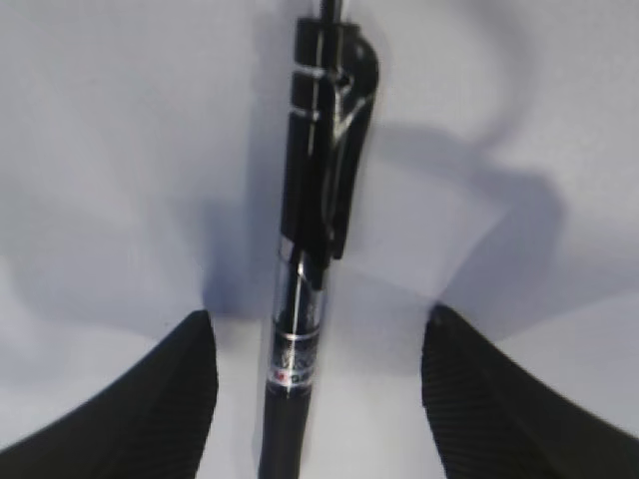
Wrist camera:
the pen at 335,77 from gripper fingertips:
6cm
